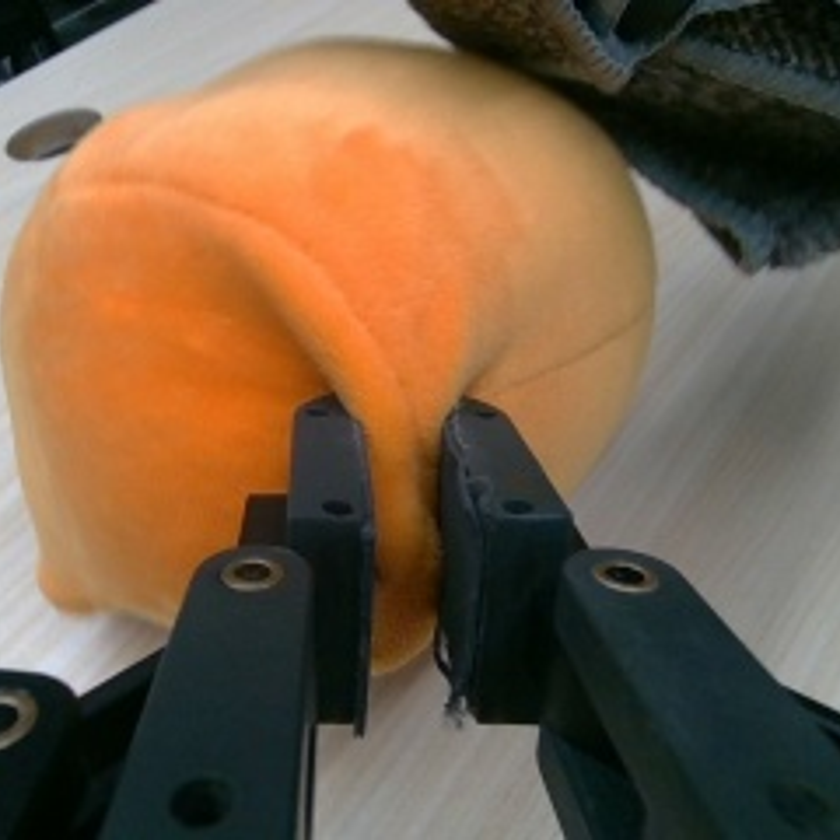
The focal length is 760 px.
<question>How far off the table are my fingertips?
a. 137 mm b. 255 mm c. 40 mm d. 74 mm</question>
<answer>d</answer>
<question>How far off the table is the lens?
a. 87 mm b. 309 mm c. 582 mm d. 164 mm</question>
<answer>d</answer>
